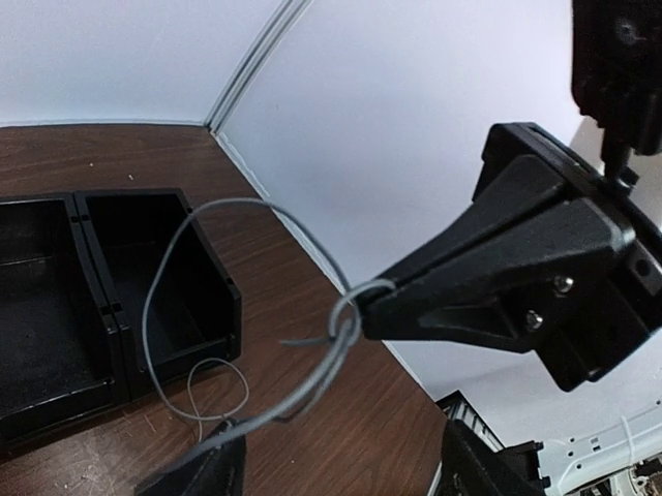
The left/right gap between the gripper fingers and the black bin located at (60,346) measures 24 centimeters to the left.
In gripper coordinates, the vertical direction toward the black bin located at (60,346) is down.
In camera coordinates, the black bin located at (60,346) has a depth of 22 centimeters.
